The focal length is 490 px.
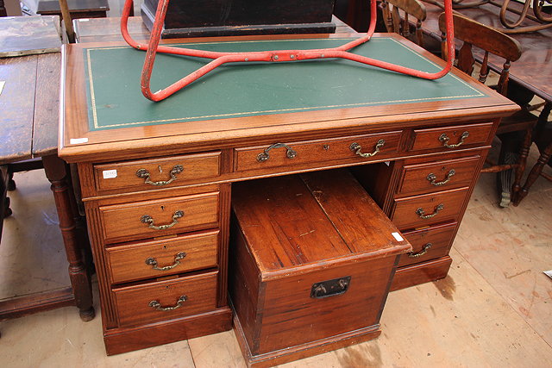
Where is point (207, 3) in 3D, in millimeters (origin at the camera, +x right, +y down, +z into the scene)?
(-276, -728, 1973)

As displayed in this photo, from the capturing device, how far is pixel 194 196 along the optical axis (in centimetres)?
156

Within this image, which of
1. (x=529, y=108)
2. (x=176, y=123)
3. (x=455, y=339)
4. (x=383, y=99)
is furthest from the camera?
(x=529, y=108)

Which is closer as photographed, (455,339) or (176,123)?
(176,123)

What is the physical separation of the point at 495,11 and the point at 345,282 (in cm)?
272

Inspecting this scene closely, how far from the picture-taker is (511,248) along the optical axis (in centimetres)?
257

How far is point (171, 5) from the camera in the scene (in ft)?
6.32

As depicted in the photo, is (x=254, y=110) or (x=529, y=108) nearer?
(x=254, y=110)

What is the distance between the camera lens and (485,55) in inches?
98.8

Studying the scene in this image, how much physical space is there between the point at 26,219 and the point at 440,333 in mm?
2022

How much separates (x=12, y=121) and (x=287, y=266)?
998 millimetres

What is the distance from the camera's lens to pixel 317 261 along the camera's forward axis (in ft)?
5.32

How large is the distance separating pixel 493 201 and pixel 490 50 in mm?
946

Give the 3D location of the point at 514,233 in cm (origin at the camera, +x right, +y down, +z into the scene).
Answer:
(130, 27, 268)

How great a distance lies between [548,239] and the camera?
2666 mm

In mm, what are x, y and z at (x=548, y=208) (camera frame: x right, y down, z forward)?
(1613, 143, 2908)

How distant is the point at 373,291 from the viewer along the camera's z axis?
1831mm

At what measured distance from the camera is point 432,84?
1893mm

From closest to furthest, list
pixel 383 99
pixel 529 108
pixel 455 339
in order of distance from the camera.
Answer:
1. pixel 383 99
2. pixel 455 339
3. pixel 529 108

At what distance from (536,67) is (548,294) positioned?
3.93 feet

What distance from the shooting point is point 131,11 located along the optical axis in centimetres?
314

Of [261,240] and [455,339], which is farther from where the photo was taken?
[455,339]

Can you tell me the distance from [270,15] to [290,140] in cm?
81
